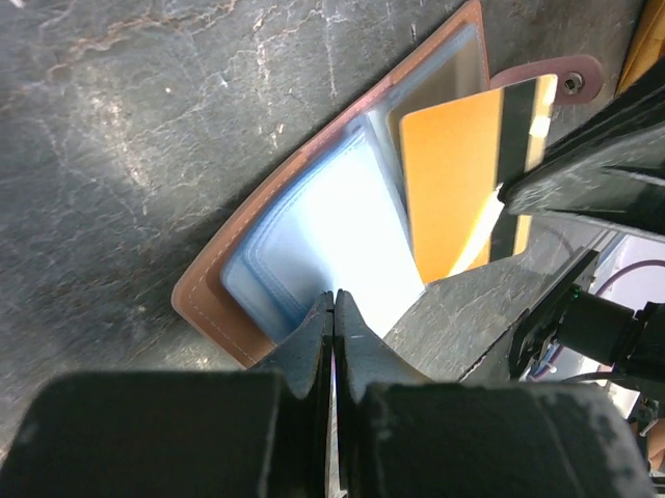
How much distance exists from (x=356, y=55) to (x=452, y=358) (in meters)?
0.22

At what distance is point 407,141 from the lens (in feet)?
0.47

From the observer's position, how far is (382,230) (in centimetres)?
15.7

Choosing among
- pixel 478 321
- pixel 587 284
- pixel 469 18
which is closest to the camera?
pixel 469 18

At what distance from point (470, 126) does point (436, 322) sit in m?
0.14

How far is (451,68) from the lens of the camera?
15.8 cm

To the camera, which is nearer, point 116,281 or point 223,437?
point 223,437

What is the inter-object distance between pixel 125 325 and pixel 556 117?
0.28m

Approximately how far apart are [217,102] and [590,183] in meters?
0.14

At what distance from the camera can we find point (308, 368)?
80 millimetres

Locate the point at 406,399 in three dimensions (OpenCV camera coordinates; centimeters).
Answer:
(0.5, 1.2, 3.2)

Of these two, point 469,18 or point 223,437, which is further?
point 469,18

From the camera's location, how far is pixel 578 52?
0.25 meters

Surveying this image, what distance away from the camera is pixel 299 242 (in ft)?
0.43

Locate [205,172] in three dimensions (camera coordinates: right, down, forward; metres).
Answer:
(-0.035, -0.021, 0.108)

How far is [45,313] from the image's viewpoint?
0.303ft

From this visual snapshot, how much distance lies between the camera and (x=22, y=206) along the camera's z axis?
0.08 metres

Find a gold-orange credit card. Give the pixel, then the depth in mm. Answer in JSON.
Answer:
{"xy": [457, 176], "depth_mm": 153}
